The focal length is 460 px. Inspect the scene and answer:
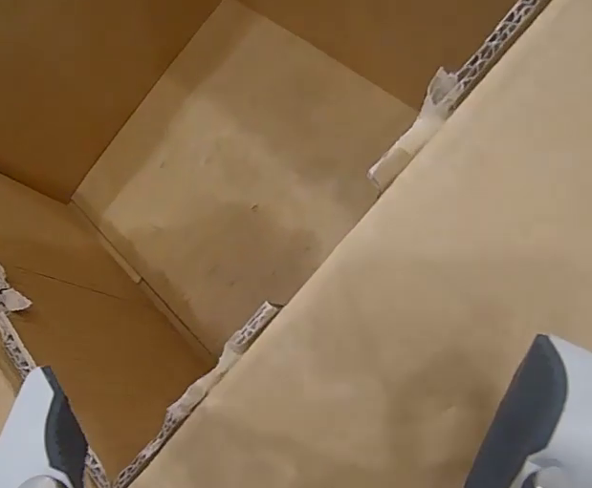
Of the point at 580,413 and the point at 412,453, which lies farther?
the point at 412,453

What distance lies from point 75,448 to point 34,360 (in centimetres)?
10.9

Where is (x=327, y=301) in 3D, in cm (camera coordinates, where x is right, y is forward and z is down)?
(0.9, 13.5, 1.8)

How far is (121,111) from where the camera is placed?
0.414m

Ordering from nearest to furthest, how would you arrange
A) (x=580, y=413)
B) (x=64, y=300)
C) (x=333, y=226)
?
(x=580, y=413), (x=64, y=300), (x=333, y=226)

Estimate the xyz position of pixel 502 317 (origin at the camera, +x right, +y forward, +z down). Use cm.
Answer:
(5.7, 12.5, 2.1)

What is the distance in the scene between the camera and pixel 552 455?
70 mm

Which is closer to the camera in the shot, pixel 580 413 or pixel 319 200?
pixel 580 413

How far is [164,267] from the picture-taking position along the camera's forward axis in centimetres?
35.0

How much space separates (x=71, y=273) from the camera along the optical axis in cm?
29.0

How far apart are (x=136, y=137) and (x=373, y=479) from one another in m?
0.353

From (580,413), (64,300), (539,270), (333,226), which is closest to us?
(580,413)

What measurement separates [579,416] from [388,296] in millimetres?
64

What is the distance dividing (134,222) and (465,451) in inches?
12.44

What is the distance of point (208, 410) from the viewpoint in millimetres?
139

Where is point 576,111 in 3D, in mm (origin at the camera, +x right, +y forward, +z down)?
(75, 127, -35)

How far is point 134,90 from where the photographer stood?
413 mm

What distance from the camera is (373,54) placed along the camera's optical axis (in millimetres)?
301

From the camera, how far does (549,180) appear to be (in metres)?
0.126

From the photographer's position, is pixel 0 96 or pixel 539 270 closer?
pixel 539 270

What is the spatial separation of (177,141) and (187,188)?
0.045 metres

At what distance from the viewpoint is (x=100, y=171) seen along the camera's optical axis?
1.339 ft

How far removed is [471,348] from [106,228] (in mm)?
331
